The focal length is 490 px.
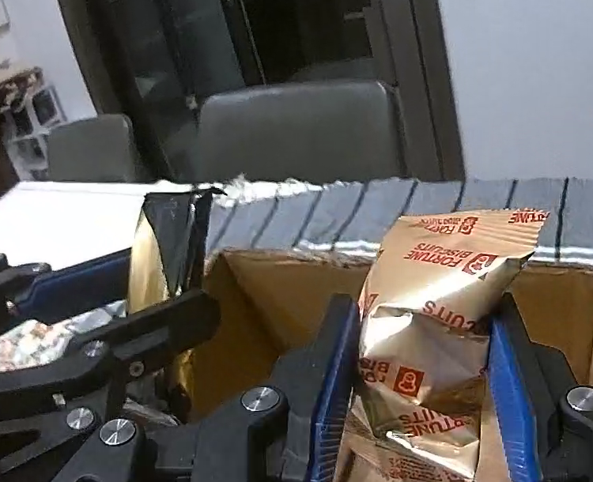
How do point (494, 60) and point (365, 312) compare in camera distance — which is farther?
point (494, 60)

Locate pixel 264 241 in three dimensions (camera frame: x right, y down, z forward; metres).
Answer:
(-0.039, 0.001, 0.594)

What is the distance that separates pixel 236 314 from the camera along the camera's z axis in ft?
1.06

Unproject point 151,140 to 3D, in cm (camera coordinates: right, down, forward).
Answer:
(-68.1, -43.4, 214.6)

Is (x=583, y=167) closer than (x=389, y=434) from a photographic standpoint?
No

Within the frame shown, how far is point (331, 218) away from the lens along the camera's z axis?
1.924 ft

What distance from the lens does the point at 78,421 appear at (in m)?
0.10

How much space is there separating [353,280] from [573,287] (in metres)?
0.12

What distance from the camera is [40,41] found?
6.341 ft

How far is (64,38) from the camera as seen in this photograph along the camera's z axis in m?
1.85

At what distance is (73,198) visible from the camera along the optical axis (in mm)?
934

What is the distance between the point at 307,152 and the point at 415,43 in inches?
32.35

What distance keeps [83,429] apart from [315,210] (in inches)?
20.68

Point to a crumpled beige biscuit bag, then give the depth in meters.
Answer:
(442,328), 0.106 meters

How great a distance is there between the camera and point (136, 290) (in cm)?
17.4

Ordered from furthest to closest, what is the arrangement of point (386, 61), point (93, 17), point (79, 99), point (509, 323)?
point (79, 99), point (93, 17), point (386, 61), point (509, 323)

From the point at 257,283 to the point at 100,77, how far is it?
1994 mm

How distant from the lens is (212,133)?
2.604ft
